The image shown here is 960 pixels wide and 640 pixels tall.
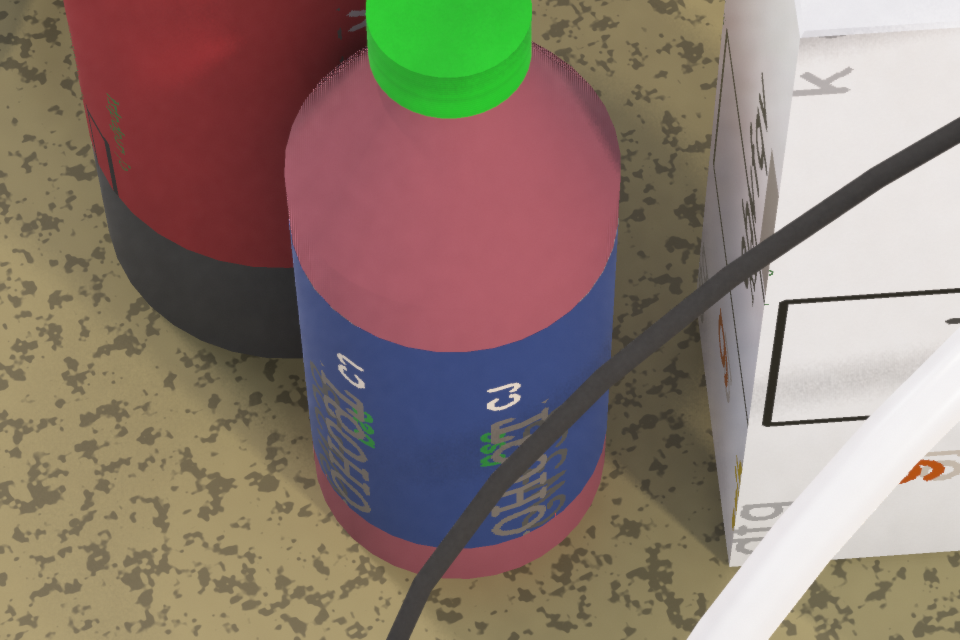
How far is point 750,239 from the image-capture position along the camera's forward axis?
2.103 feet

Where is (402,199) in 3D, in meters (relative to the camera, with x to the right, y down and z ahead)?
(-0.014, -0.022, 0.613)

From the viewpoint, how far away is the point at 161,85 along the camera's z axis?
0.66 meters

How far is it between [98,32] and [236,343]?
10.6cm

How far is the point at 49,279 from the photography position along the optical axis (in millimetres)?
762

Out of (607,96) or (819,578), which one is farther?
(607,96)

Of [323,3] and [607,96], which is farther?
[607,96]

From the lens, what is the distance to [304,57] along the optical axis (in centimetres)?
64.9

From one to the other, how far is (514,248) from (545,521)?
0.359 ft

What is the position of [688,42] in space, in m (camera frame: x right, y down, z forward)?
(0.050, -0.067, 0.795)

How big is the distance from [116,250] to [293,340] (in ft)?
0.16

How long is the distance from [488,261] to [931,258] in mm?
83

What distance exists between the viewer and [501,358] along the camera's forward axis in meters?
0.64

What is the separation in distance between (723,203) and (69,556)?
0.17 meters

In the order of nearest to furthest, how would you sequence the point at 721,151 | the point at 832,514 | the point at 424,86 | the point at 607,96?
the point at 832,514, the point at 424,86, the point at 721,151, the point at 607,96

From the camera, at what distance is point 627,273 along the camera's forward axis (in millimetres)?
762

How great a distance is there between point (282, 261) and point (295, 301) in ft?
0.06

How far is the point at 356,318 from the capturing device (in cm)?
63.7

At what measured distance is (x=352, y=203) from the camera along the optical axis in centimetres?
61.9

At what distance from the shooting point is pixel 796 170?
58.6 centimetres

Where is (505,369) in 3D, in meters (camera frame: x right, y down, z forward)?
(0.005, 0.010, 0.645)

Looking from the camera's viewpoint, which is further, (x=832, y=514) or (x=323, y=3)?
(x=323, y=3)

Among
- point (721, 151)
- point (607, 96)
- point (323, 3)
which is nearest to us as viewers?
point (323, 3)
